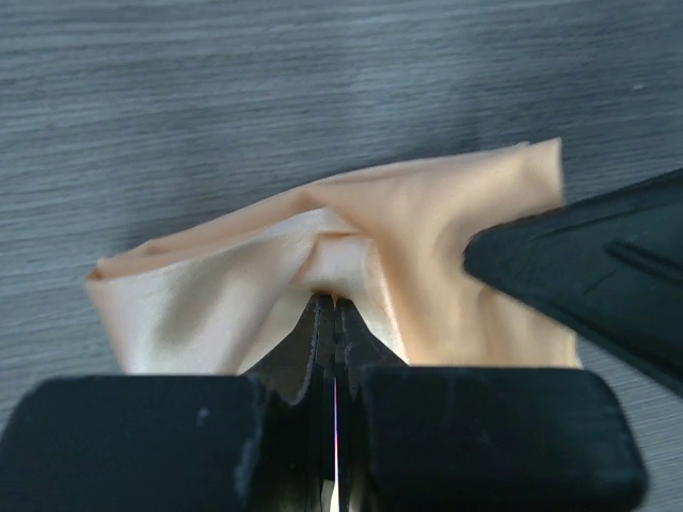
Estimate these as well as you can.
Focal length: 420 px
Q: the depth at the point at [576, 123]?
A: 16.0 centimetres
Q: Which one's nearer, the point at [323, 125] or the point at [451, 440]?
A: the point at [451, 440]
Q: Find the depth of the point at [625, 34].
A: 15.6 centimetres
Q: Camera distance of the point at [27, 317]?
A: 14.1 centimetres
Q: From the camera, how far is the point at [639, 56]?
A: 15.9 centimetres
